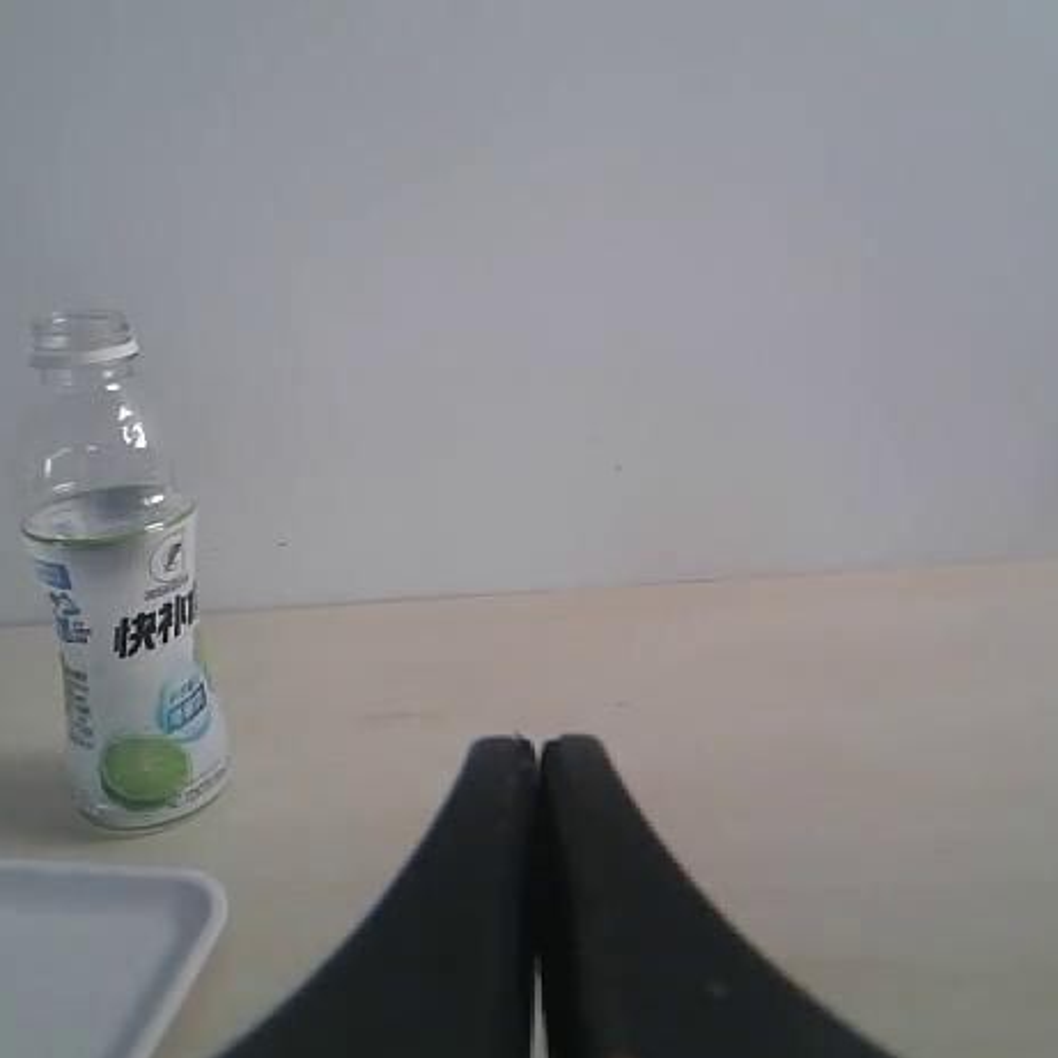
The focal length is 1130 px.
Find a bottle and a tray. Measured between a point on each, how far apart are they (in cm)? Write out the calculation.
Bottle: pixel (120, 618), depth ≈ 47.7 cm
Tray: pixel (141, 919), depth ≈ 46.0 cm
Difference in the image plane ≈ 12.1 cm
Depth difference = 47.7 - 46.0 = 1.7 cm
Straight-line distance = √(difference in the image plane² + depth difference²) = √(12.1² + 1.7²) = 12.2 cm
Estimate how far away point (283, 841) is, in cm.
50.5
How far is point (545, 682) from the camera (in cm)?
62.4
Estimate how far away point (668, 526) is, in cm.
72.3
